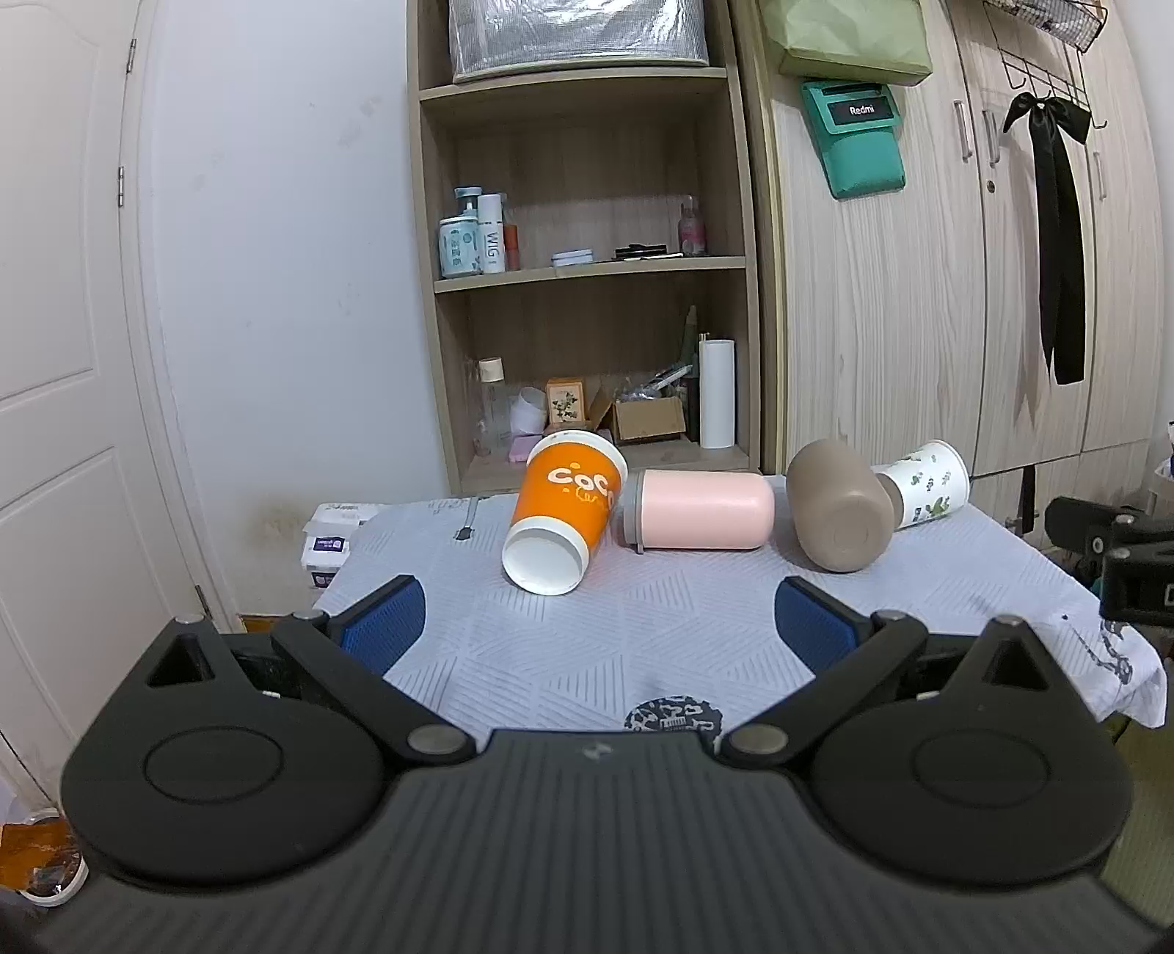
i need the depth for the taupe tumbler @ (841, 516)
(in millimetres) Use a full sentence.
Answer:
The distance from the camera to the taupe tumbler @ (841, 516) is 352 millimetres.
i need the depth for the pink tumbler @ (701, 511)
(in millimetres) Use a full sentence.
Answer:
The distance from the camera to the pink tumbler @ (701, 511) is 406 millimetres.
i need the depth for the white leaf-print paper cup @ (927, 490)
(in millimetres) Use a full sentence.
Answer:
The distance from the camera to the white leaf-print paper cup @ (927, 490) is 399 millimetres.
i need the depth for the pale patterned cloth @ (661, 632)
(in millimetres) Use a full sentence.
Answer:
The distance from the camera to the pale patterned cloth @ (661, 632) is 332 millimetres.
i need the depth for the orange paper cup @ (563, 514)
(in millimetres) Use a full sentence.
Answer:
The distance from the camera to the orange paper cup @ (563, 514) is 380 millimetres.
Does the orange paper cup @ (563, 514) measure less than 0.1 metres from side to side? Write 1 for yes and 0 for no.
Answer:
1
